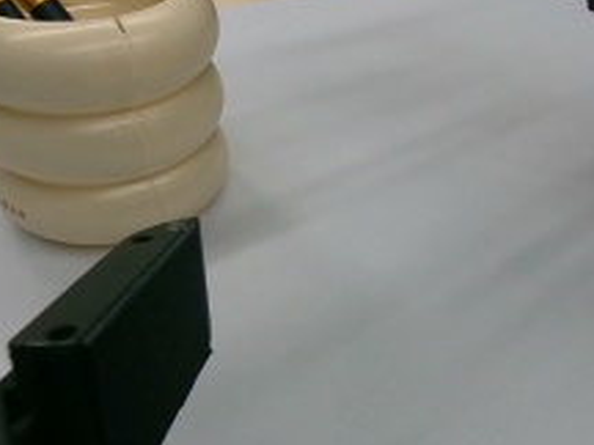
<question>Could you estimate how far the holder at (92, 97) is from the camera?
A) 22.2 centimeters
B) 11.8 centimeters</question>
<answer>A)</answer>
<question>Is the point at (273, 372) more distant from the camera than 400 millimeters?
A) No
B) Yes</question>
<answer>A)</answer>
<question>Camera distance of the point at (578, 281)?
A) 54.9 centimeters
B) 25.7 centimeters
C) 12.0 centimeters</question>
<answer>B)</answer>
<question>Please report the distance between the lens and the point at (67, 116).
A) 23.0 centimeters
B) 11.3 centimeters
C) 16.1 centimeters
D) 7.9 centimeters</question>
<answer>A)</answer>
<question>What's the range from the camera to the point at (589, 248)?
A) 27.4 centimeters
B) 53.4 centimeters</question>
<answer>A)</answer>
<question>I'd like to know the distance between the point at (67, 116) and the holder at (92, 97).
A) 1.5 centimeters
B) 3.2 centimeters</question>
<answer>A)</answer>
